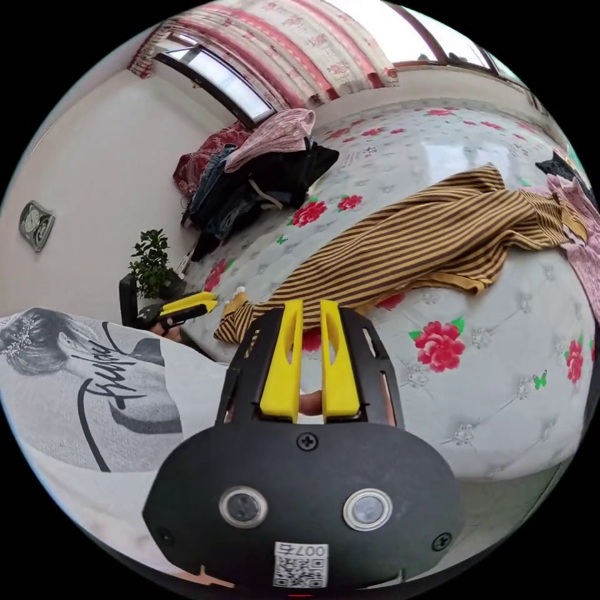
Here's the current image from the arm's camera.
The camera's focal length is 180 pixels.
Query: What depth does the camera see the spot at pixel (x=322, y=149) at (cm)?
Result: Depth: 71 cm.
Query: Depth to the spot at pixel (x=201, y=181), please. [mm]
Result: Depth: 734 mm.
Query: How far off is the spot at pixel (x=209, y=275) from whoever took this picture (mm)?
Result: About 1042 mm.
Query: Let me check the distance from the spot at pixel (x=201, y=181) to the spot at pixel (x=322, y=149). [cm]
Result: My estimate is 68 cm.
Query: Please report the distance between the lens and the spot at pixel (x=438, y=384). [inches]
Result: 9 in.
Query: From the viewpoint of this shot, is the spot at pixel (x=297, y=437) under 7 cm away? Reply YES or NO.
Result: YES.
